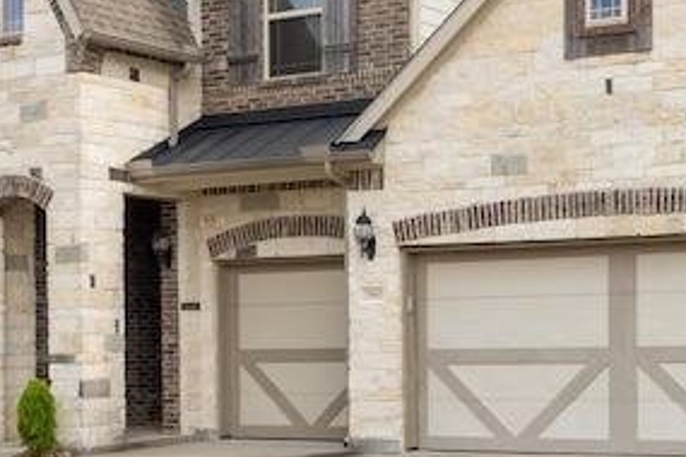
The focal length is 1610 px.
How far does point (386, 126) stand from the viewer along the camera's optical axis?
58.9 ft

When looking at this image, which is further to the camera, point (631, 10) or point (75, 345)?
point (75, 345)

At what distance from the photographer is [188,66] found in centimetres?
2129

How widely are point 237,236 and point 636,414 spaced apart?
6107mm

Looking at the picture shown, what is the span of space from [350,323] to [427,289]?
3.17ft

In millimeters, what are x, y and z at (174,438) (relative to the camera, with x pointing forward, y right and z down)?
(20689, -2093, 2624)

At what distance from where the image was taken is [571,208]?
54.8 feet

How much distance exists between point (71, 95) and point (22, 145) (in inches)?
39.1

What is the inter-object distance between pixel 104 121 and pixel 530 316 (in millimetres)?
6016

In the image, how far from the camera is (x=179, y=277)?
20811 millimetres

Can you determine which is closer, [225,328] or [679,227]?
[679,227]

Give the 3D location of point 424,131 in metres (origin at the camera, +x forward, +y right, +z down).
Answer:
(17.74, 0.90, -1.07)

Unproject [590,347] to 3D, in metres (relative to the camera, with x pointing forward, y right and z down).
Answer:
(16.88, 2.60, 1.25)

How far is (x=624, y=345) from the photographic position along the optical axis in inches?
655

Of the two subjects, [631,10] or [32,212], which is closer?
[631,10]

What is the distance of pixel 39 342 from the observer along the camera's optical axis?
22.7 meters

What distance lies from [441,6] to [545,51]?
3.45 metres

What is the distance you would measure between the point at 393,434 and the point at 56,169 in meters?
5.33

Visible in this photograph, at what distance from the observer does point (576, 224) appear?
16.7 metres

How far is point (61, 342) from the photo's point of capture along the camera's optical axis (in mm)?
19729

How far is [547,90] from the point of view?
55.3 feet
